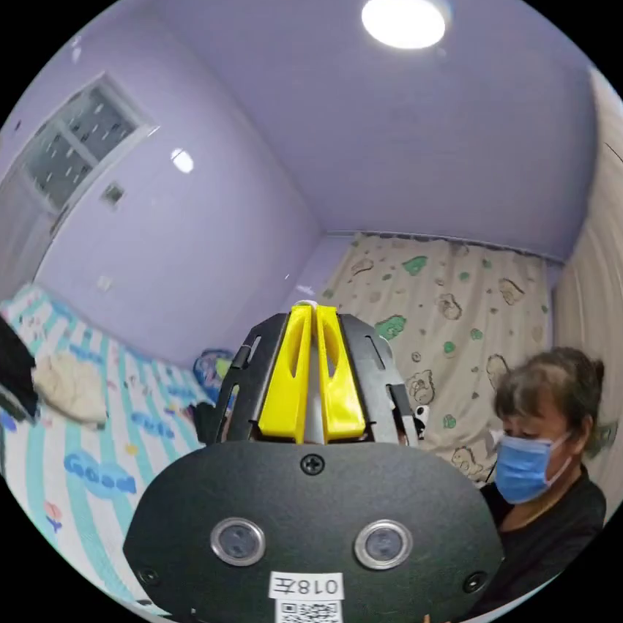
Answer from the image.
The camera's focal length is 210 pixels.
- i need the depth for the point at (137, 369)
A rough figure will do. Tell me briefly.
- Its depth is about 4 feet.
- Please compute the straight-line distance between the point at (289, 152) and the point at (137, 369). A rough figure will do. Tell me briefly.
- They're about 9 feet apart.
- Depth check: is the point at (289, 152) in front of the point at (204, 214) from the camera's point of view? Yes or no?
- No.
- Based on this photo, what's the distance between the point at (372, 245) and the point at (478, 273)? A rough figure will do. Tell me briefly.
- I'd say 4 feet.
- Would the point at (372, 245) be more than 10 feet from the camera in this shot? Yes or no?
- No.
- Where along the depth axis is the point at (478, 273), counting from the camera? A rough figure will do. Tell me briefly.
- I'd estimate 5 feet.
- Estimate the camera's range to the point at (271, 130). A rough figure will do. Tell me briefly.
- Roughly 6 feet.
